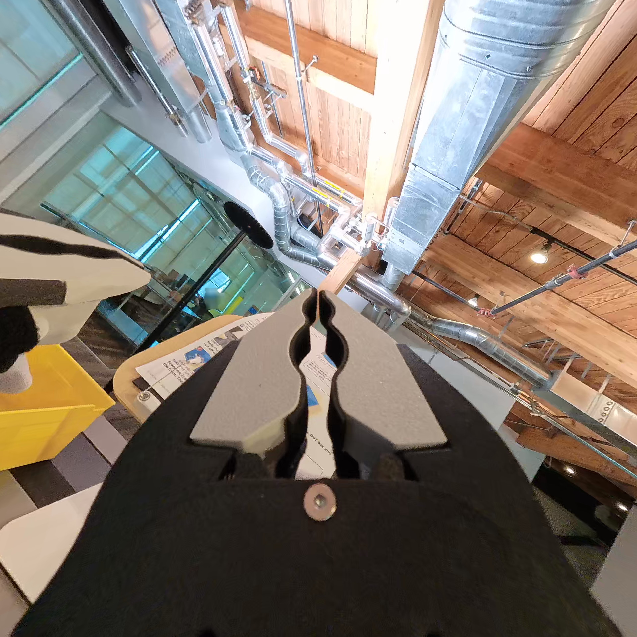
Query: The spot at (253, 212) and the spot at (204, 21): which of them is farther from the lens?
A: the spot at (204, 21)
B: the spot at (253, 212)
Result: B: the spot at (253, 212)
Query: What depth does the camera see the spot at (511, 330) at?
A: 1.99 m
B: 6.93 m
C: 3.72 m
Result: C: 3.72 m
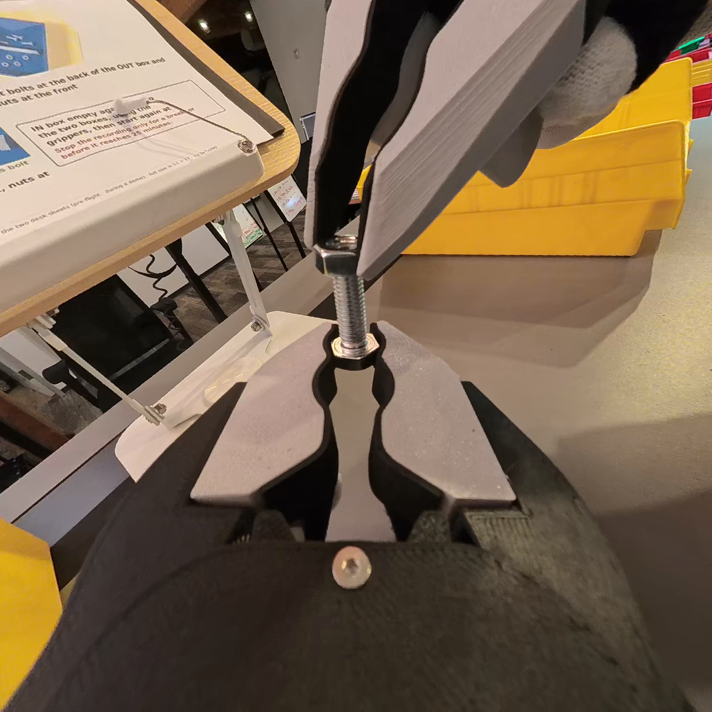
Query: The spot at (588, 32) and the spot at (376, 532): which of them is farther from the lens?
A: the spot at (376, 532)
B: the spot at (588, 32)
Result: A: the spot at (376, 532)
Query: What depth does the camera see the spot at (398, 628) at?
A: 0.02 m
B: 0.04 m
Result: B: 0.04 m
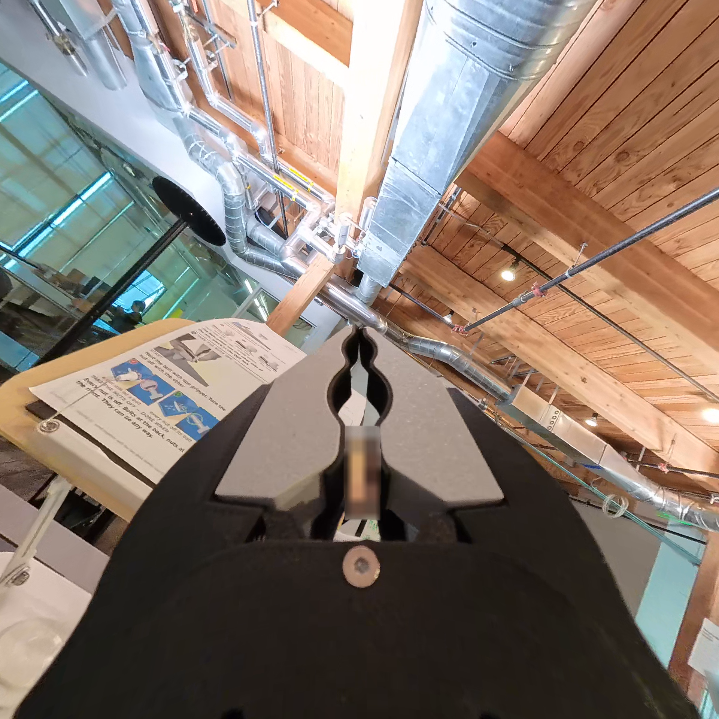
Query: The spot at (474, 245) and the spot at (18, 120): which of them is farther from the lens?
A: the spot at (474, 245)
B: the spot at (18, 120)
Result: B: the spot at (18, 120)
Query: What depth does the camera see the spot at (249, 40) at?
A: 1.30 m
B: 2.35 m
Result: B: 2.35 m
